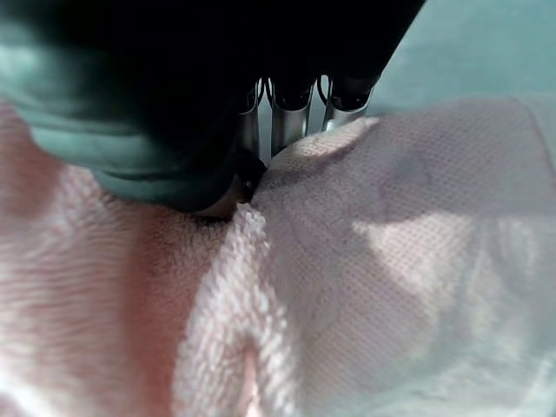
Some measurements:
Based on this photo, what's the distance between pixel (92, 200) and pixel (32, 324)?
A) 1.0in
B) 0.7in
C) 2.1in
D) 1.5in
D
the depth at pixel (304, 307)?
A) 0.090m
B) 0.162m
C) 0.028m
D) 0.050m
A
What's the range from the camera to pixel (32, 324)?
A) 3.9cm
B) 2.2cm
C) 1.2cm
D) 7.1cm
D
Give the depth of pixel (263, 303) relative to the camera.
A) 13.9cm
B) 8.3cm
B
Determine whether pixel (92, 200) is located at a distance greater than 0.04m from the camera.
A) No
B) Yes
B
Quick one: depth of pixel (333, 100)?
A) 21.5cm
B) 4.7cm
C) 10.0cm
C
